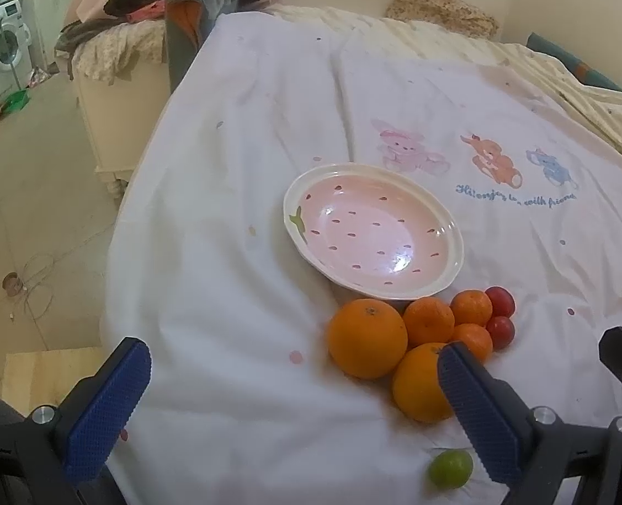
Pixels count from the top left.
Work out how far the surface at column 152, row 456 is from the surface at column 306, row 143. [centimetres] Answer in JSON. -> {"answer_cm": 41.5}
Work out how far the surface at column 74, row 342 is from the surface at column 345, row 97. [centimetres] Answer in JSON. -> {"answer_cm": 85.2}
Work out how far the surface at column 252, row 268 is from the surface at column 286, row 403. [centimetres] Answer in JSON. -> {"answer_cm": 12.0}
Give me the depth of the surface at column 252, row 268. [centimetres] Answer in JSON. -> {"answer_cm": 28.9}
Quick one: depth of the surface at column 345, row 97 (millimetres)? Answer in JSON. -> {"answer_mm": 561}
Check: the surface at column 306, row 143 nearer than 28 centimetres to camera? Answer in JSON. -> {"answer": false}
